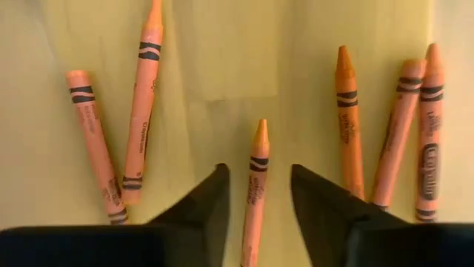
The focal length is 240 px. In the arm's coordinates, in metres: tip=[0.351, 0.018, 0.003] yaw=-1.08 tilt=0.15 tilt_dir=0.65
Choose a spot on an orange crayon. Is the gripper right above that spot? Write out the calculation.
Orange crayon: at (254, 188)
Where the gripper would land: (264, 171)
Gap right in the picture ≈ -0.005 m
Gap up in the picture ≈ -0.009 m
Picture right, in the arm's axes = (cos(yaw), sin(yaw)) = (cos(-1.08), sin(-1.08)) = (0.471, -0.882)
Picture up, in the arm's axes = (-sin(yaw), cos(yaw)) = (0.882, 0.471)
Move = gap right * picture right + gap up * picture up = -0.005 * (0.471, -0.882) + (-0.009) * (0.882, 0.471) = (-0.010, 0.000) m
Target = tip + move = (0.351, 0.018) + (-0.010, 0.000) = (0.341, 0.018) m
Length of the move = sqrt((-0.010)^2 + 0.000^2) = 0.010 m
Lined up (within 0.02 m)? 0.010 < 0.02, so yes
